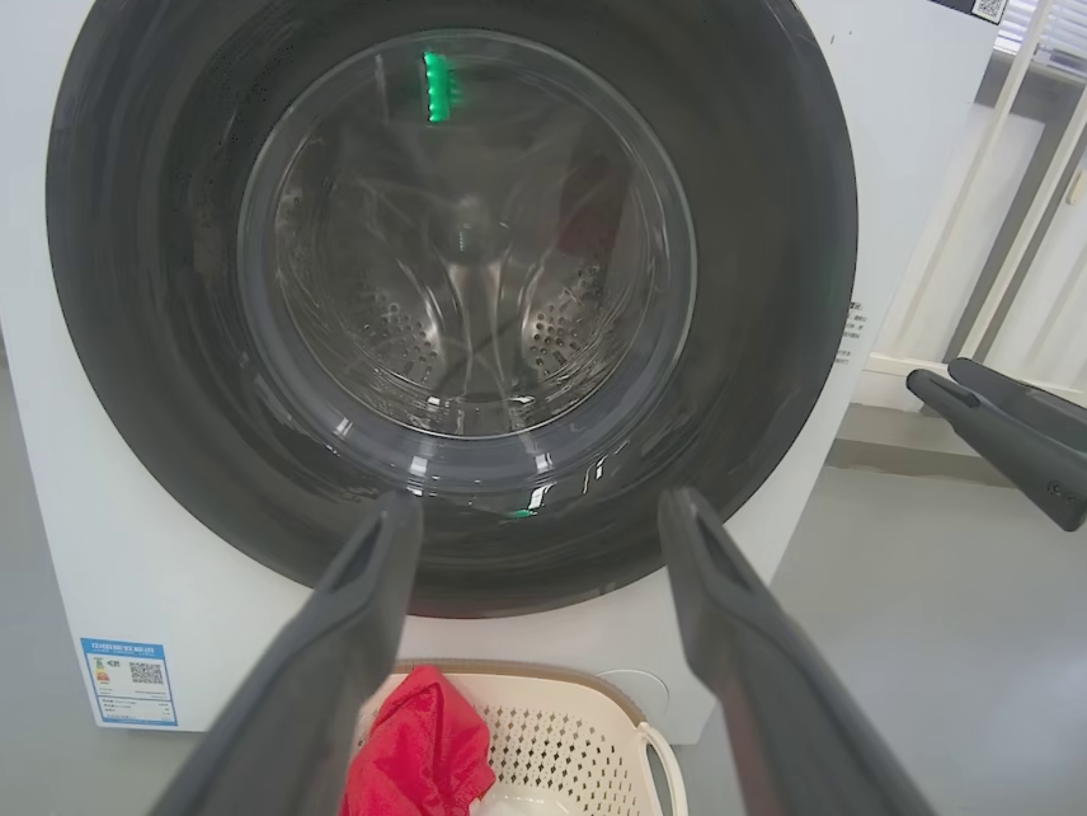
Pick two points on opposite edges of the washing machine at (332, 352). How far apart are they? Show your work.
True span ≈ 57.3 cm
Endpoints: (8, 352), (866, 352)
Span in pixels = 866 - 8 = 858 px
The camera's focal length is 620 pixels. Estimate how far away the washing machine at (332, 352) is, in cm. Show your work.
Depth = focal length × true span / span in pixels = 620 × 57.3 / 858 = 41.4 cm
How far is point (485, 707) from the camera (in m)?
0.537
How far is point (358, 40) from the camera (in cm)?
32.4
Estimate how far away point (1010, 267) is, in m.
1.420
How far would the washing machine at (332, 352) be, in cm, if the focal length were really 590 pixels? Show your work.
Depth = focal length × true span / span in pixels = 590 × 57.3 / 858 = 39.4 cm
